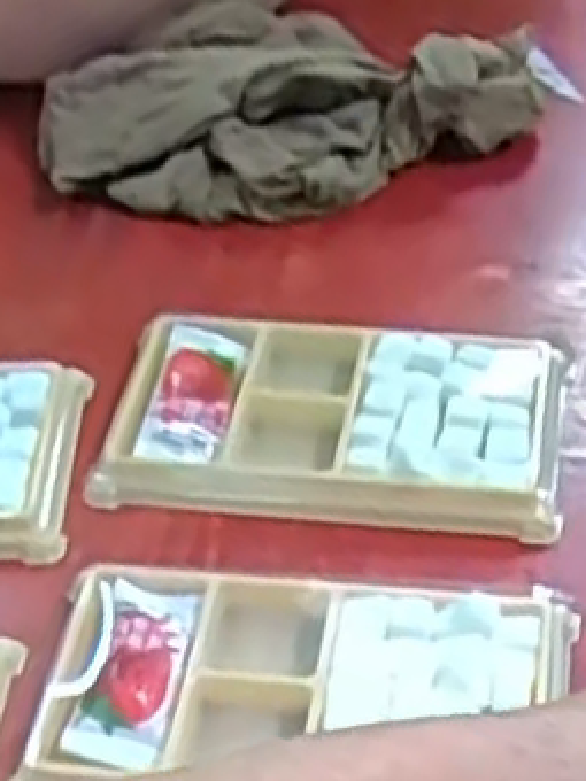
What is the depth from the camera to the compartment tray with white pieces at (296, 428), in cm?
45.2
